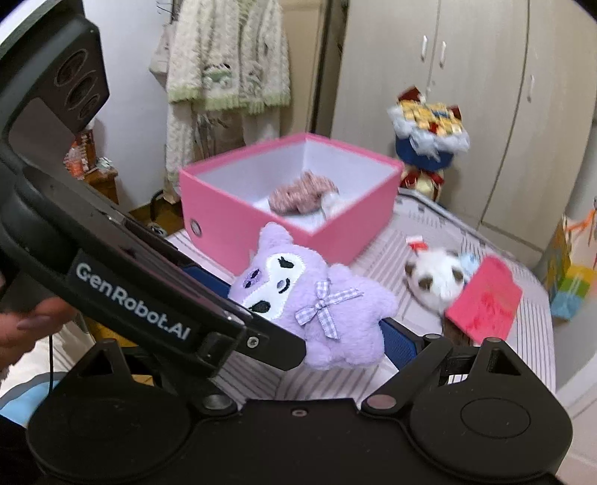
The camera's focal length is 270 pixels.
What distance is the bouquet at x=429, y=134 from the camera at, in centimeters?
67.6 cm.
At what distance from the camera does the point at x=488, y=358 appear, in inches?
2.7 in.
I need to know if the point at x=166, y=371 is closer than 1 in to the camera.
No.
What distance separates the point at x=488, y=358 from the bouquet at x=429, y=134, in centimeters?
78.8 cm.
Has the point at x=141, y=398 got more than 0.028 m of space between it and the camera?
Yes.
